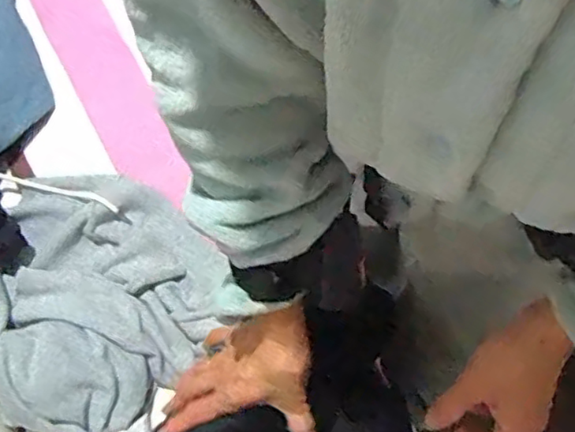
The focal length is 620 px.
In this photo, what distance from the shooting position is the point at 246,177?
388 millimetres

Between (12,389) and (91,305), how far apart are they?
110 mm

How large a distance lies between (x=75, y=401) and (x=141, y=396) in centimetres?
6.1

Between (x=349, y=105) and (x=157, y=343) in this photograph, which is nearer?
(x=349, y=105)

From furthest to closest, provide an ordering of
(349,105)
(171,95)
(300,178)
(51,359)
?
(51,359), (300,178), (171,95), (349,105)

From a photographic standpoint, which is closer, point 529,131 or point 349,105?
point 529,131

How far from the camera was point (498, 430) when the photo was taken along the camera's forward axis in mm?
422

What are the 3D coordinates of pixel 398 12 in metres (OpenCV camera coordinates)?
(0.040, -0.073, 0.226)

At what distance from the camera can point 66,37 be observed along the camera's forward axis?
2.541 ft

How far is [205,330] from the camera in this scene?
2.035ft

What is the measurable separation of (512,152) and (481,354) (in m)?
0.23

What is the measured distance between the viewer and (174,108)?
0.36 metres

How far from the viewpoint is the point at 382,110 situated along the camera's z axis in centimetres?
27.3

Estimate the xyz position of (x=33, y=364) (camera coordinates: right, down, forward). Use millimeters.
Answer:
(-228, 134, 558)

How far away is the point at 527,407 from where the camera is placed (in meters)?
0.42

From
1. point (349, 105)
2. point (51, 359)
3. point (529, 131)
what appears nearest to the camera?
point (529, 131)

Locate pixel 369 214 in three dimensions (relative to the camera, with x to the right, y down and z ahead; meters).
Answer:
(0.071, -0.001, 0.534)

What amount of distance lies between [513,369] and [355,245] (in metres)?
0.19

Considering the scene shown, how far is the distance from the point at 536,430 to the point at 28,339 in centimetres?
44.2

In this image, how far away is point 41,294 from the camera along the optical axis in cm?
62.2

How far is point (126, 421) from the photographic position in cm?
58.7

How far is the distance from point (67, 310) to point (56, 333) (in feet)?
0.11
